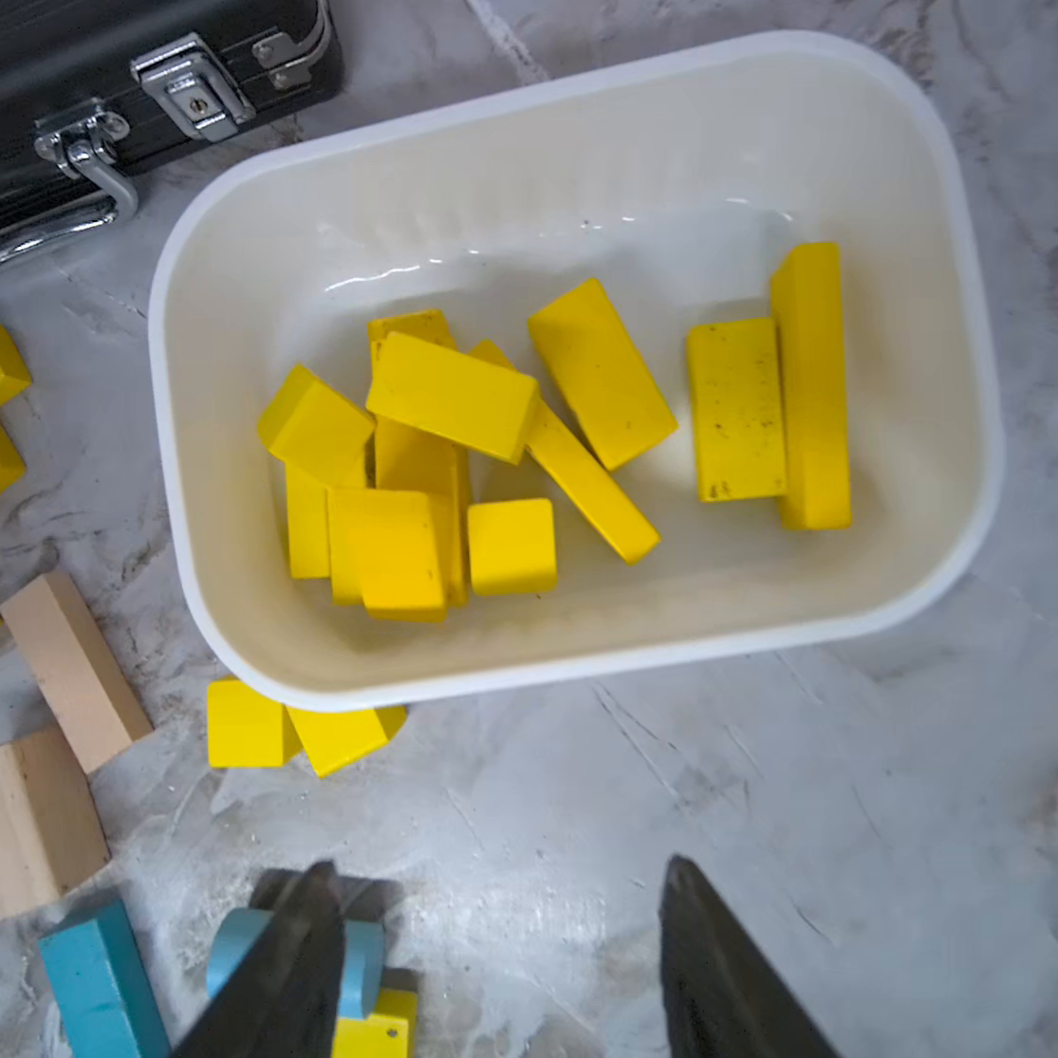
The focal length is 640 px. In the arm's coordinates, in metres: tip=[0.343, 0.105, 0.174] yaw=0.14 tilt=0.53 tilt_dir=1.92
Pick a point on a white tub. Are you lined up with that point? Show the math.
White tub: pixel (590, 153)
Going straight down, the gripper lands at: (554, 690)
Gap right in the picture ~ 0.013 m
Gap up in the picture ~ 0.174 m
Picture right, in the arm's axes = (cos(yaw), sin(yaw)) = (cos(0.14), sin(0.14)) = (0.990, 0.140)
Picture up, in the arm's axes = (-sin(yaw), cos(yaw)) = (-0.140, 0.990)
Move = gap right * picture right + gap up * picture up = 0.013 * (0.990, 0.140) + 0.174 * (-0.140, 0.990) = (-0.011, 0.174) m
New position = tip + move = (0.343, 0.105) + (-0.011, 0.174) = (0.332, 0.279) m
Length of the move = sqrt((-0.011)**2 + 0.174**2) = 0.174 m
Lined up (within 0.02 m)? 0.174 >= 0.02, so no
